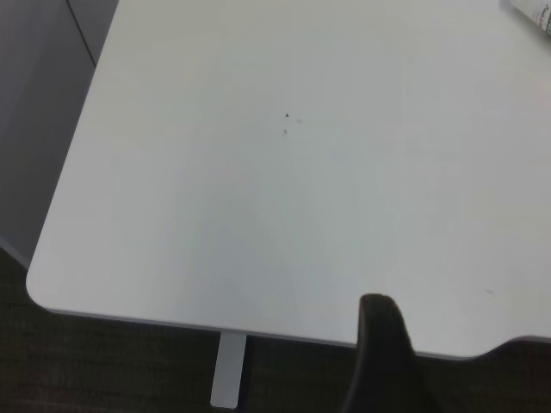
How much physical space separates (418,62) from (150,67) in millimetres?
304

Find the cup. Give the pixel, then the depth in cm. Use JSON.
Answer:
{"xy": [534, 13], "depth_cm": 62.5}

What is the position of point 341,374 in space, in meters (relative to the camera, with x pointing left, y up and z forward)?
(-0.153, -0.415, 1.354)

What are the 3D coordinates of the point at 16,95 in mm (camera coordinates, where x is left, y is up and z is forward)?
(449, 200, 904)

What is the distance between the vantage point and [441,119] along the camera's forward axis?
56.8cm

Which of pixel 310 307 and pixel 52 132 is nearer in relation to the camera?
pixel 310 307

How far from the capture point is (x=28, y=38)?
0.897 meters

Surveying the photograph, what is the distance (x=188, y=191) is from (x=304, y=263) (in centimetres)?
13.8

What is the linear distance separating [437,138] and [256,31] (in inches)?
9.68

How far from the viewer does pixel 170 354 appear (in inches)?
54.50

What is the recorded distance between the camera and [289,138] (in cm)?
55.7

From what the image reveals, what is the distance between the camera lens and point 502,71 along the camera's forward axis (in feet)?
1.954

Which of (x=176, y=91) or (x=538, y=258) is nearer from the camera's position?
(x=538, y=258)

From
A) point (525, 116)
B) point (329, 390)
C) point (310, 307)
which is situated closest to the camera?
point (310, 307)

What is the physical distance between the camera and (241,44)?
0.614 meters

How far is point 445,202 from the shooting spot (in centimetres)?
52.3

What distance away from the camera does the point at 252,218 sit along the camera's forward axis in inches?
20.28

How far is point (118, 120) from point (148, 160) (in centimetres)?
6.2
